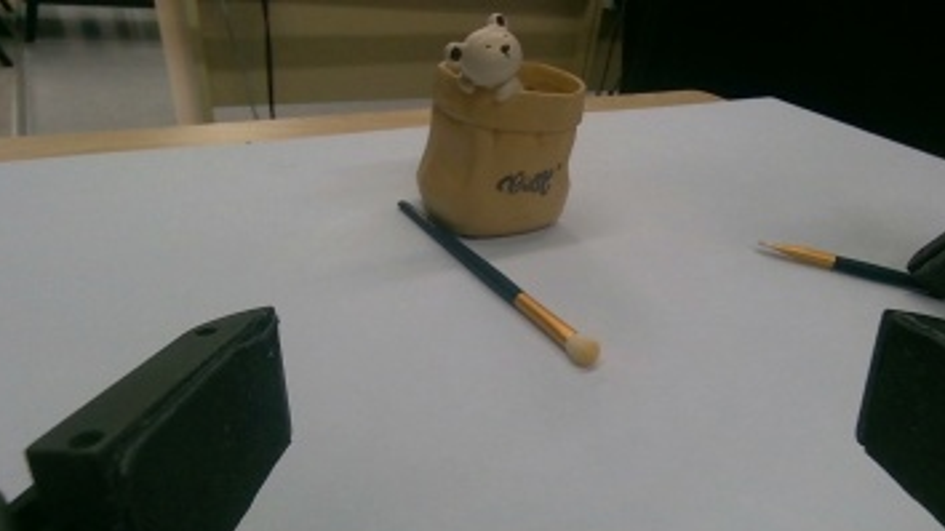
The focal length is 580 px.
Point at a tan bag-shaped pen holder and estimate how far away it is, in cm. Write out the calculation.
Pixel: (495, 182)
Opposite edges: (430, 136), (566, 161)
Size in the image = sqrt((566 - 430)^2 + (161 - 136)^2) = 138 px
Real size: about 7.2 cm
Distance = focal length * real size / size in the image = 580 * 7.2 / 138 = 30.3 cm
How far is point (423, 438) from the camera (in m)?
0.193
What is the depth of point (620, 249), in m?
0.322
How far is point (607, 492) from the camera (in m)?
0.185
